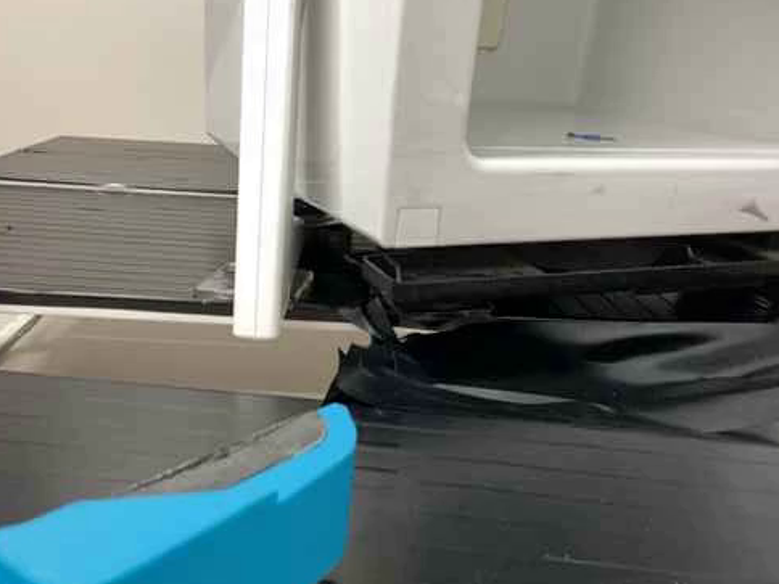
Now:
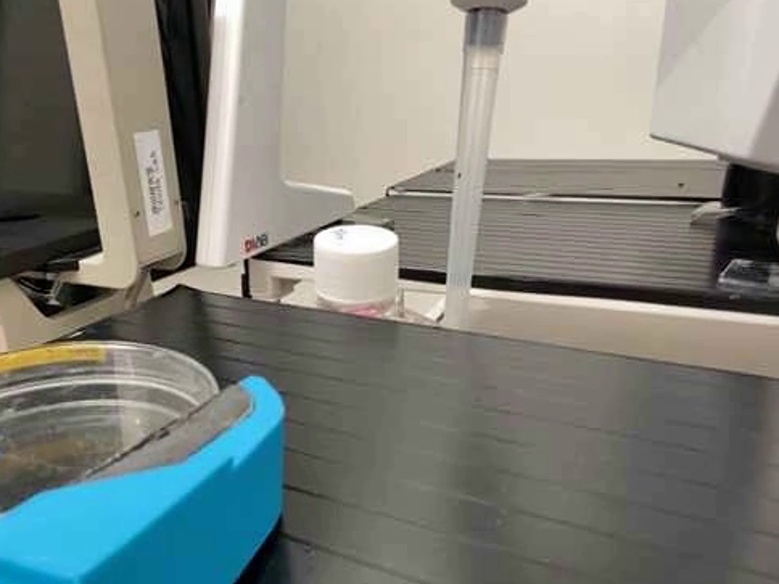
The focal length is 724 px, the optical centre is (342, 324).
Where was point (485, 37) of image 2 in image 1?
out of view
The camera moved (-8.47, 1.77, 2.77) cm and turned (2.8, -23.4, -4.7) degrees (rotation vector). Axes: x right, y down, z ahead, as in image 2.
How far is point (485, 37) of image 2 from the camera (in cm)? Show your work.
Same point in image 1: out of view, so can't triangulate
Estimated depth ~ 28.8 cm
